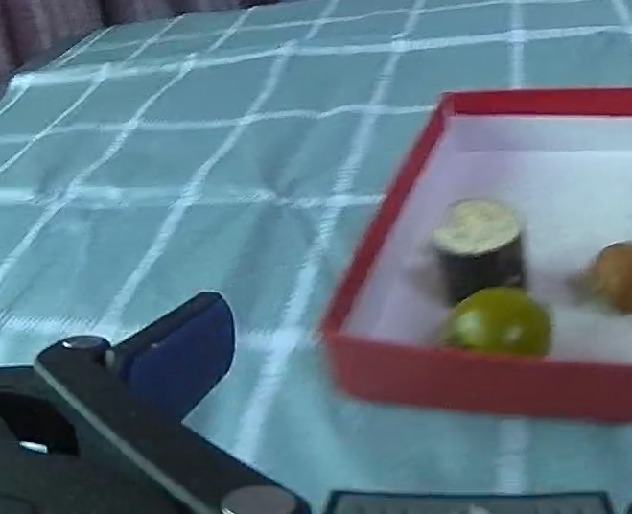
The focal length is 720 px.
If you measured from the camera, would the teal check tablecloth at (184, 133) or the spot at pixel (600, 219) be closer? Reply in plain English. Measured from the camera, the closer of the teal check tablecloth at (184, 133) and the spot at pixel (600, 219) is the spot at pixel (600, 219).
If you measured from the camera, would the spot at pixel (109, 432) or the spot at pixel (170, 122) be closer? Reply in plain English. Measured from the camera, the closer of the spot at pixel (109, 432) and the spot at pixel (170, 122) is the spot at pixel (109, 432).
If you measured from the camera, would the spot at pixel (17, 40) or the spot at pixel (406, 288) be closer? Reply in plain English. Measured from the camera, the closer of the spot at pixel (17, 40) and the spot at pixel (406, 288) is the spot at pixel (406, 288).
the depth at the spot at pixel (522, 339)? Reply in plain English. The range from the camera to the spot at pixel (522, 339) is 8.8 inches.
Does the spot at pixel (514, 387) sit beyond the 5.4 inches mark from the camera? yes
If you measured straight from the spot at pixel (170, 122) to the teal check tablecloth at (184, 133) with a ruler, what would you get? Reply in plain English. The real-world distance between the spot at pixel (170, 122) and the teal check tablecloth at (184, 133) is approximately 1.1 inches.
